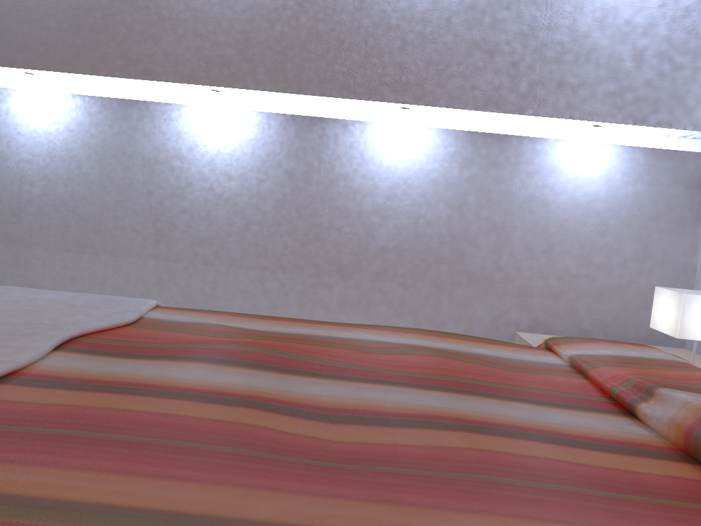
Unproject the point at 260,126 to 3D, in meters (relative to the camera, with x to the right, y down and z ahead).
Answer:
(-0.47, -0.71, 3.15)

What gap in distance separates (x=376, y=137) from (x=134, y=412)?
241 centimetres

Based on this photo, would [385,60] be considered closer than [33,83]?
Yes

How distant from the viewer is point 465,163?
10.3ft

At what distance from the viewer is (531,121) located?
3.04 metres

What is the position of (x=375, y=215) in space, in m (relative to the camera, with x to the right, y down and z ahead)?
(0.13, -0.25, 3.17)

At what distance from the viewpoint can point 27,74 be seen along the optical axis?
310 centimetres

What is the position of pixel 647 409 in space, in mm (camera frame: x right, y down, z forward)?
(581, 288, 1189)

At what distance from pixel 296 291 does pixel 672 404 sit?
7.43 feet

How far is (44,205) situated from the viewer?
3.22 m

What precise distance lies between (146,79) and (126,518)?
105 inches

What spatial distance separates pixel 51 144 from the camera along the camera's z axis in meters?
3.19

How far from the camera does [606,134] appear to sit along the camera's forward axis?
3102 mm

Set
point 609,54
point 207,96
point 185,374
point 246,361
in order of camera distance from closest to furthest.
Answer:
1. point 185,374
2. point 246,361
3. point 609,54
4. point 207,96

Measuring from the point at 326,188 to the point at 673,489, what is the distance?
247 centimetres

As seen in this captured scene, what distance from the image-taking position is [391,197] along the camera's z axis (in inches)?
125

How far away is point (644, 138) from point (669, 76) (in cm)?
34

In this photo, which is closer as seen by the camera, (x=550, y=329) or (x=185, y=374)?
(x=185, y=374)

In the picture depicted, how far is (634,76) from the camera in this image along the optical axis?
113 inches

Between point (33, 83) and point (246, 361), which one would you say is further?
point (33, 83)

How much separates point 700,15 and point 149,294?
3.04 m

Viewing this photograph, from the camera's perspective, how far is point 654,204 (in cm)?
312

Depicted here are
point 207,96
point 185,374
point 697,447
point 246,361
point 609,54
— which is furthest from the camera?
point 207,96
